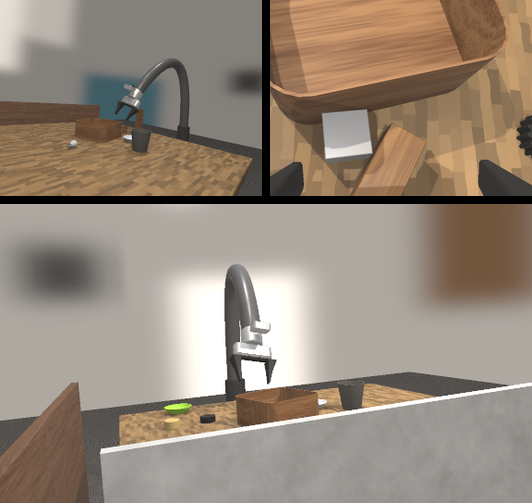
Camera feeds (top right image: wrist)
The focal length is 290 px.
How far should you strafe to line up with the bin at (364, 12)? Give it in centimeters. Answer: 2.3 cm to the left
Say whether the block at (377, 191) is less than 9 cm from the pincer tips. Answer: yes
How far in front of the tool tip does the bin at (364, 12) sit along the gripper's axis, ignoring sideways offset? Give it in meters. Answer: 0.147 m
